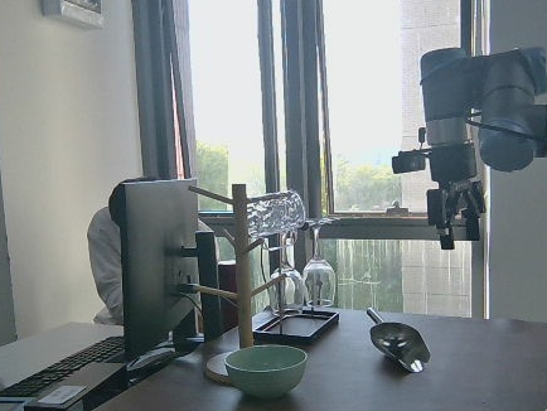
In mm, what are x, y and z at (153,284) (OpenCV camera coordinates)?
(-193, 127, 943)

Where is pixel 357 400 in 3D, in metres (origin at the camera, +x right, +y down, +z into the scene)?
(0.107, 0.249, 0.733)

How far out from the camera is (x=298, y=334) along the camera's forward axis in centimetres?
96.3

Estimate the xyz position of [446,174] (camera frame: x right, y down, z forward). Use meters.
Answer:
(0.236, -0.042, 0.798)

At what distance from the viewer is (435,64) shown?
803mm

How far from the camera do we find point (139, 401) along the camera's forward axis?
77.2 cm

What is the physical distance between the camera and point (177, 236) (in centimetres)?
103.7

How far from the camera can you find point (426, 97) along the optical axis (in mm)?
807

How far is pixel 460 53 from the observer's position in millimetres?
794

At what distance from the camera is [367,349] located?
0.890 meters

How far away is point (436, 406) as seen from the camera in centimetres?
70.7

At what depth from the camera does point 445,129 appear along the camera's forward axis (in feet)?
2.605
